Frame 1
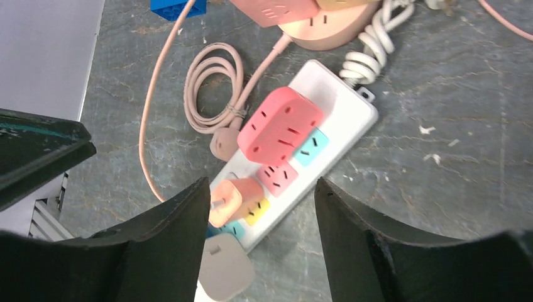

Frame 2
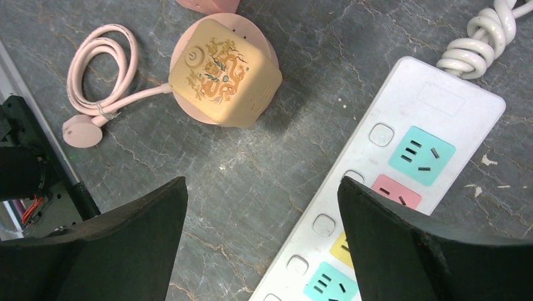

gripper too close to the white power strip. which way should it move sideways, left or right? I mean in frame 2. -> left
